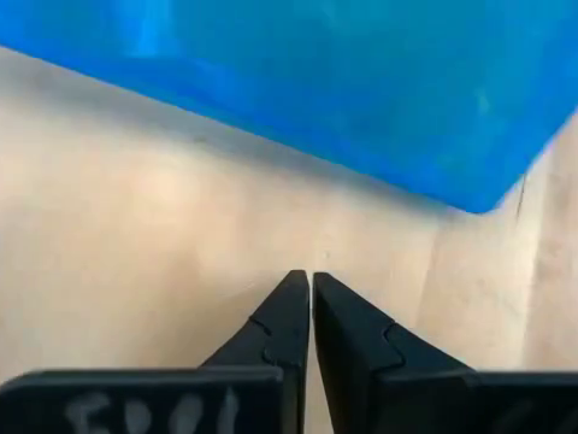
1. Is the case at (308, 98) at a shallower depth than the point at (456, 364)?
Nope
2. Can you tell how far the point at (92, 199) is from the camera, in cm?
10.5 cm
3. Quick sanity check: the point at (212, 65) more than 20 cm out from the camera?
Nope
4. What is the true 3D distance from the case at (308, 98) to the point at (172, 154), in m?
0.043 m
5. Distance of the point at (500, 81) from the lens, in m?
0.103 m
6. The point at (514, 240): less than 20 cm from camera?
Yep
